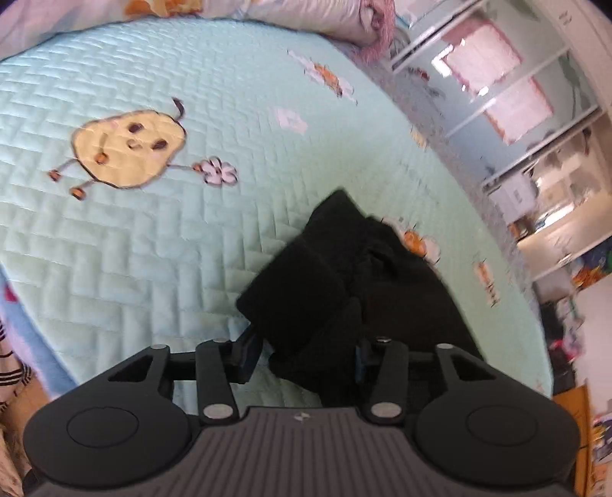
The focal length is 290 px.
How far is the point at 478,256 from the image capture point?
1.924 ft

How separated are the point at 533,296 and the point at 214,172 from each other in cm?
162.8

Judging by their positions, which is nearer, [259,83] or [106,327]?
[106,327]

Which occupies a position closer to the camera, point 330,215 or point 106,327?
point 106,327

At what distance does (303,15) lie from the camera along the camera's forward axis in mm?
485

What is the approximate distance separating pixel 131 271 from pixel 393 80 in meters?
1.430

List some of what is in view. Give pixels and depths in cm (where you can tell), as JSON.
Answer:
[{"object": "mint quilted bed", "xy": [191, 245], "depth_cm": 16.6}, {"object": "black garment", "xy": [337, 279]}]

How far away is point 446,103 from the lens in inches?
71.12

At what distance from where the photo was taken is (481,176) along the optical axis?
203.4cm

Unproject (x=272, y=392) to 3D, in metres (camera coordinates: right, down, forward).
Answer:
(-0.017, 0.078, 0.152)

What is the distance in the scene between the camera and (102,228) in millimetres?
132

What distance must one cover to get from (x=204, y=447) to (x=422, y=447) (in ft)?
0.146

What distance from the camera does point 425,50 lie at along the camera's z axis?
1.609 meters

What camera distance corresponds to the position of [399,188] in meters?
0.434

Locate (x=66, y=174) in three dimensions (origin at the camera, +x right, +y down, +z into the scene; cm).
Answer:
(-14.5, -5.2, 12.5)

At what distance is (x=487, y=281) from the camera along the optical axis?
56.7 cm

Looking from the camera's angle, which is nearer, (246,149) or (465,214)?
(246,149)

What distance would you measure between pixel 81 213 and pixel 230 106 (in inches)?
7.60
